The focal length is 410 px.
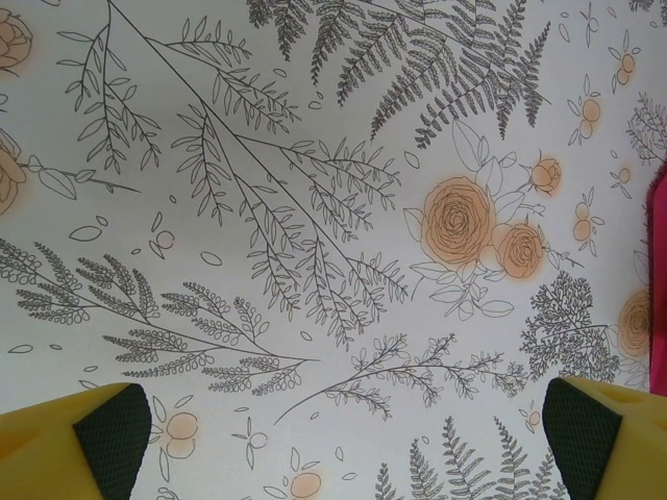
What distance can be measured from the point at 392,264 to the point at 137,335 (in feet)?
0.33

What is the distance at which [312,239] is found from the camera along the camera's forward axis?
0.516 ft

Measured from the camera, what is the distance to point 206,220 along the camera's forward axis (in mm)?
142

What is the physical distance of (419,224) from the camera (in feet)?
0.57

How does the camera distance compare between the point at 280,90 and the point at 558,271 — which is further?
the point at 558,271

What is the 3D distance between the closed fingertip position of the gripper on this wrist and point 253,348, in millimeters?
68

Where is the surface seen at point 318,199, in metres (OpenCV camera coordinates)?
(-0.007, -0.020, 0.157)

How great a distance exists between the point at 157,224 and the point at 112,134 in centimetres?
3.2

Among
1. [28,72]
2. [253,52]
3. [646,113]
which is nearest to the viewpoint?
[28,72]

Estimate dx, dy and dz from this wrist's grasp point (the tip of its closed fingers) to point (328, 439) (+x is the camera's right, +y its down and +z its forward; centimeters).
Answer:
(-0.5, 4.4, 7.4)

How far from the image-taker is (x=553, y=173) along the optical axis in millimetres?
201

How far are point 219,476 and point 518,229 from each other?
0.554ft

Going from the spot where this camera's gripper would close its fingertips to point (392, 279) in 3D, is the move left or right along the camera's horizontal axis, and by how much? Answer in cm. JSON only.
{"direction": "right", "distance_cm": 2.2}

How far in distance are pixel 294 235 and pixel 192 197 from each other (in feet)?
0.13

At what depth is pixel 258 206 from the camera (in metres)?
0.15

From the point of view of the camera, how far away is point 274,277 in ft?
0.50

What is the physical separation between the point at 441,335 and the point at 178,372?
0.366 ft

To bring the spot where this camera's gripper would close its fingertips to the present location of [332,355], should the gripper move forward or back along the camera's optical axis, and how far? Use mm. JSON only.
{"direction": "forward", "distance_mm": 71}

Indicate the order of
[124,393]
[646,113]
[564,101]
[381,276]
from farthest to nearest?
1. [646,113]
2. [564,101]
3. [381,276]
4. [124,393]

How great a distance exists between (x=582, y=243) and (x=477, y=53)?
0.11 metres

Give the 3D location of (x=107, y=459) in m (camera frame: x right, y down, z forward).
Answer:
(-0.045, 0.041, 0.079)

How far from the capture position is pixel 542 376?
8.33 inches

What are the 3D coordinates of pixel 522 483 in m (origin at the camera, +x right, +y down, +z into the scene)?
(0.099, 0.124, 0.213)

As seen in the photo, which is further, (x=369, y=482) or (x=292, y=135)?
(x=369, y=482)

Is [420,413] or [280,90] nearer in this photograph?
[280,90]

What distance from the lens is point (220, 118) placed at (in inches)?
5.55

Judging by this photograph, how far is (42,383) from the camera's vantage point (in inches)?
5.04
